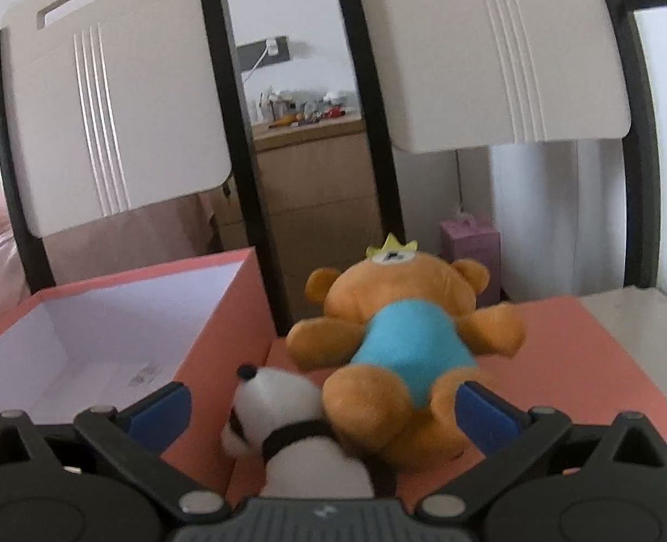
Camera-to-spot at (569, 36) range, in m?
0.338 m
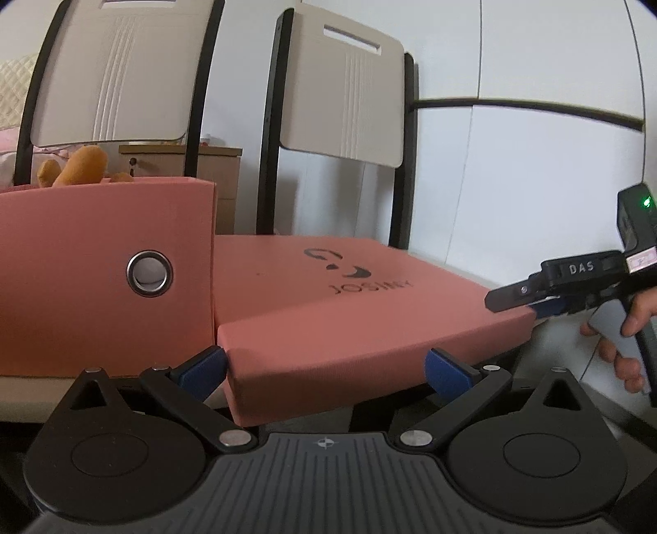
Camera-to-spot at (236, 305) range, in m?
0.203 m
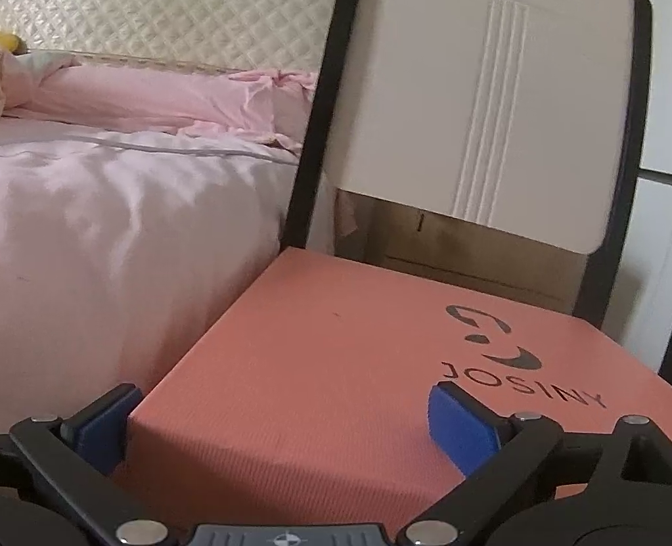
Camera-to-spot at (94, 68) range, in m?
0.875 m
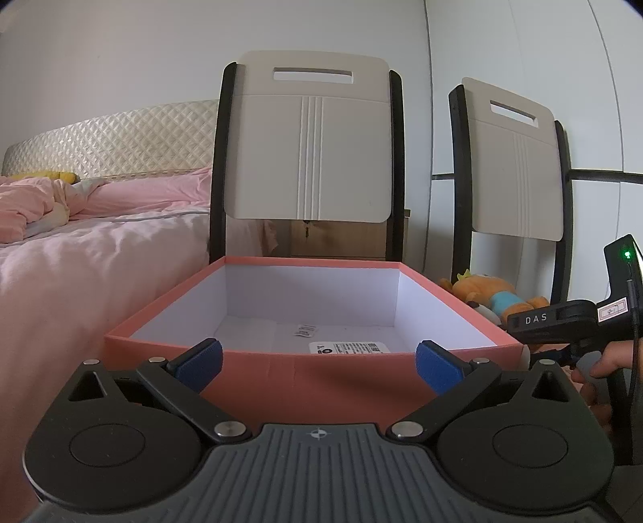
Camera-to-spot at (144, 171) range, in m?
1.153 m
